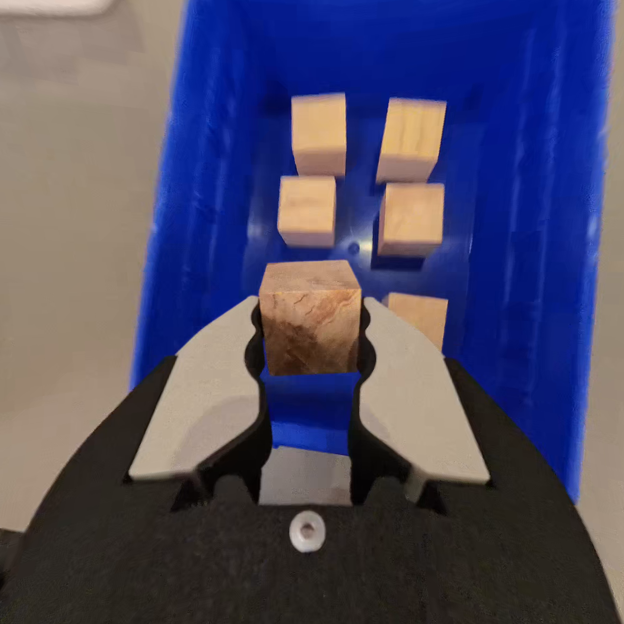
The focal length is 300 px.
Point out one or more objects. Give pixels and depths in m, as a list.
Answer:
- open blue bin (194, 198): 0.186 m
- darker wooden cube (310, 325): 0.119 m

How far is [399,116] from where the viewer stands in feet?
0.708

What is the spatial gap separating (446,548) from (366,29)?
278 millimetres

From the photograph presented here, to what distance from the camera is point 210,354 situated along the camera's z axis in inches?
3.61

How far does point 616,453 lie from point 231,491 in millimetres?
299

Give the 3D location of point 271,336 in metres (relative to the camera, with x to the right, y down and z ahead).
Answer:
(-0.016, 0.011, 0.121)

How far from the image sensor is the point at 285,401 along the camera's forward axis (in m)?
0.245

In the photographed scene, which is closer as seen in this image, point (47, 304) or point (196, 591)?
point (196, 591)

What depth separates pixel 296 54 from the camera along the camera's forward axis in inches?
9.05

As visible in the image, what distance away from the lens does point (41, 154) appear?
28.8 cm

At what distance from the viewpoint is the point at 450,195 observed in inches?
9.74

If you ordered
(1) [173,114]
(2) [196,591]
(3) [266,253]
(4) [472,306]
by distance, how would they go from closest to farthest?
1. (2) [196,591]
2. (1) [173,114]
3. (4) [472,306]
4. (3) [266,253]

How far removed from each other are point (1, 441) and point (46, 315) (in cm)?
12.1

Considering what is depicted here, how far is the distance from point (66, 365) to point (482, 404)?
32.6 centimetres

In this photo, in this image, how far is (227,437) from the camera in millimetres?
67

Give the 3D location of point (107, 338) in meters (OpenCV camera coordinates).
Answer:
(-0.182, 0.025, 0.265)

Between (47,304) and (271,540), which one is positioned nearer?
(271,540)

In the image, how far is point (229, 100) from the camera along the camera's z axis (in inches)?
8.39
